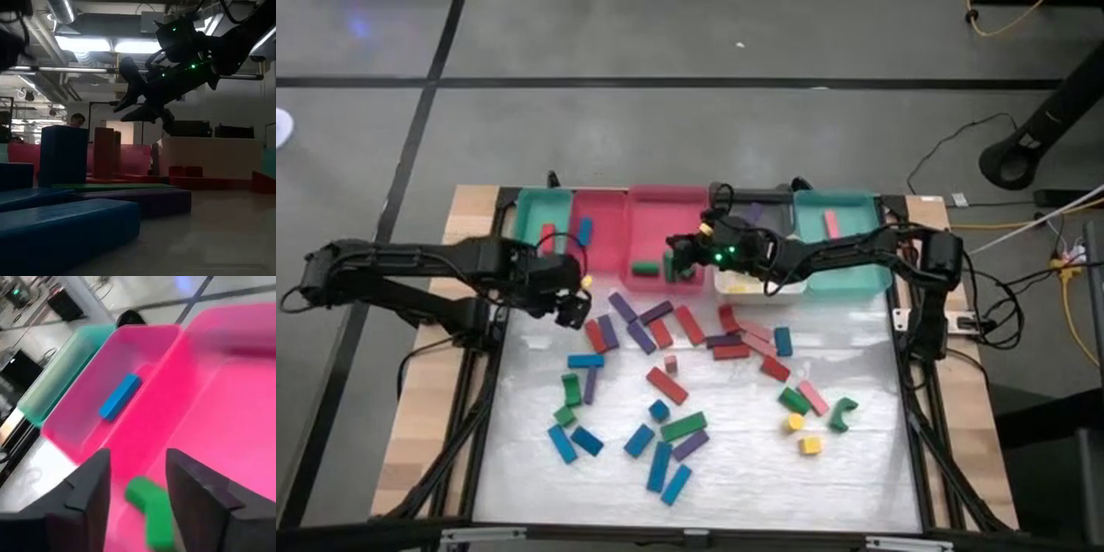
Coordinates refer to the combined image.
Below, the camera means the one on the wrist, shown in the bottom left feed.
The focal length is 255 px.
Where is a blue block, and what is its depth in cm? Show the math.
Pixel: (119, 396)
Endpoints: (103, 418), (137, 376)
Size in the image = sqrt((137 - 103)^2 + (418 - 376)^2) = 54 px
Real size ≈ 7.8 cm
Distance = focal length * real size / size in the image = 255 * 7.8 / 54 = 36.8 cm
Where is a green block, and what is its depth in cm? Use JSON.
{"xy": [149, 508], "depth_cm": 21.6}
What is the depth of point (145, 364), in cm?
38.7
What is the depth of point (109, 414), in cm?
35.4
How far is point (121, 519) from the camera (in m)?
0.262
